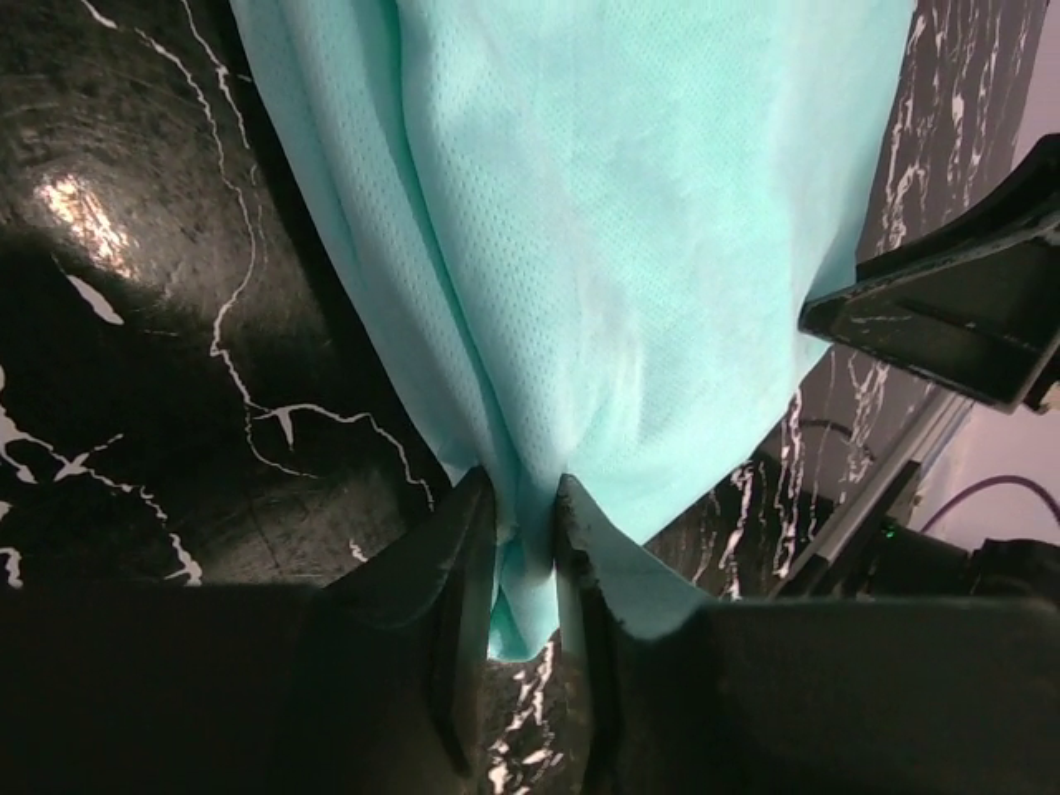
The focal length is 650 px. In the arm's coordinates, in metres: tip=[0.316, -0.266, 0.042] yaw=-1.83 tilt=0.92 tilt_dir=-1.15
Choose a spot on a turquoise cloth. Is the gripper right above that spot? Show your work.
Turquoise cloth: at (583, 206)
Spot straight below the gripper: (524, 487)
Gap right in the image ≈ 0.028 m
Gap up in the image ≈ 0.061 m
Image right, in the arm's axes = (cos(yaw), sin(yaw)) = (cos(-1.83), sin(-1.83)) = (-0.256, -0.967)
Image up, in the arm's axes = (-sin(yaw), cos(yaw)) = (0.967, -0.256)
Move = gap right * image right + gap up * image up = 0.028 * (-0.256, -0.967) + 0.061 * (0.967, -0.256) = (0.052, -0.043) m
Goal = tip + move = (0.316, -0.266) + (0.052, -0.043) = (0.368, -0.309) m
Distance to move = sqrt(0.052^2 + (-0.043)^2) = 0.067 m
Lined up (within 0.02 m)? 0.067 >= 0.02, so no
